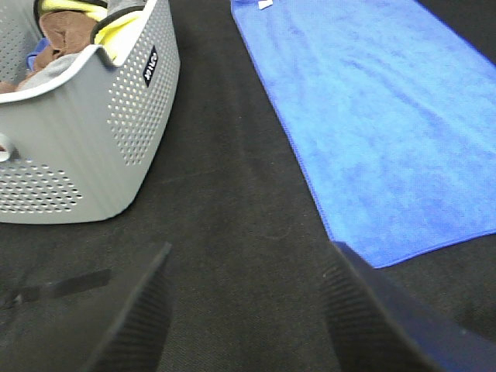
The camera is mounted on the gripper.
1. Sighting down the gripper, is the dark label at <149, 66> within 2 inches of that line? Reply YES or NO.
NO
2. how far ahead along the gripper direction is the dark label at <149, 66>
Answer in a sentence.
Depth-wise, along the approach, the dark label at <149, 66> lies in front of the fingers by 14.5 inches.
